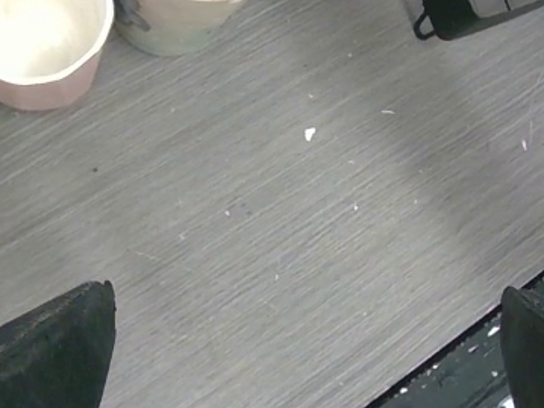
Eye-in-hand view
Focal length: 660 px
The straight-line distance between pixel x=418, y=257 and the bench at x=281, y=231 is 11.1 centimetres.
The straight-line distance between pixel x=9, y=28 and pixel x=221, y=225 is 18.2 centimetres.
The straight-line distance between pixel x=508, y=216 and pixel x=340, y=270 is 15.1 centimetres.
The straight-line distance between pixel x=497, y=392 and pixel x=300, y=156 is 24.2 centimetres.
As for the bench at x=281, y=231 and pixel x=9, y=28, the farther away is the bench at x=281, y=231.
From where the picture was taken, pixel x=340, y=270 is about 47.3 centimetres away.
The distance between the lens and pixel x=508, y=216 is 51.5 centimetres.
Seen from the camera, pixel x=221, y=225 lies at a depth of 45.2 centimetres.
